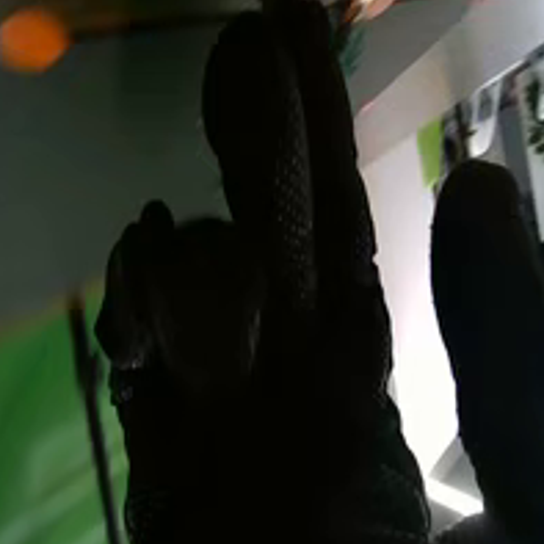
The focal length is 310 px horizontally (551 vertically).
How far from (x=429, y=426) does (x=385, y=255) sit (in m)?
0.90

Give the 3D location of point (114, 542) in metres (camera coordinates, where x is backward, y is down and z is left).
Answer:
(-0.444, 0.219, 0.226)

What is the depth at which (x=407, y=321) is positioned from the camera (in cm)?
259.9

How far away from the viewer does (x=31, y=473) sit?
1.12 meters

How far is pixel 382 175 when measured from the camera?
2566 mm

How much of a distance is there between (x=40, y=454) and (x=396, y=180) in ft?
8.36

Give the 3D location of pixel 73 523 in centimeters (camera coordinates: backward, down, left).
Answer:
(-116.9, 53.7, 75.7)

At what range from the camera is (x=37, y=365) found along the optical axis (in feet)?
3.77

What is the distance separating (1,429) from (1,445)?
32 millimetres

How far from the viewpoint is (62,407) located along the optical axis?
117.8 cm

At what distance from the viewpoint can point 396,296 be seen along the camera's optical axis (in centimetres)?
255.6

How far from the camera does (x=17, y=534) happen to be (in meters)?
1.09

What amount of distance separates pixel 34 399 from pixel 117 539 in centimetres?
96.2

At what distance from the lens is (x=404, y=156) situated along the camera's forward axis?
266.3 centimetres

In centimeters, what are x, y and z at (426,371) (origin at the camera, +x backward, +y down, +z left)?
(-267.1, 47.3, -131.0)

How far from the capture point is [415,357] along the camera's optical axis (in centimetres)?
261.1
